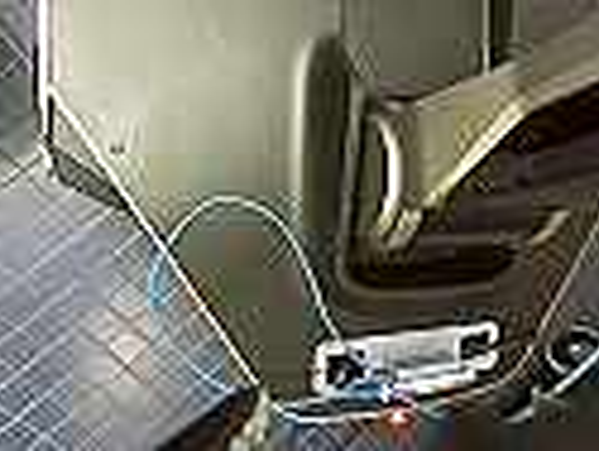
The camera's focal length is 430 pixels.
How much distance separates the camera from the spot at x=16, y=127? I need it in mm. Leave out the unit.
559

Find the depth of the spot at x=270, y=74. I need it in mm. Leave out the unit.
355

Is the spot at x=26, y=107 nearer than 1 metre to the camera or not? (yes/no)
Yes

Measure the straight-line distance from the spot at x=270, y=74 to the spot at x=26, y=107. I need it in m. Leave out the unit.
0.381

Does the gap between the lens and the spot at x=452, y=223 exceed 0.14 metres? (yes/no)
Yes

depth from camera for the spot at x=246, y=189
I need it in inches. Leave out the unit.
14.0

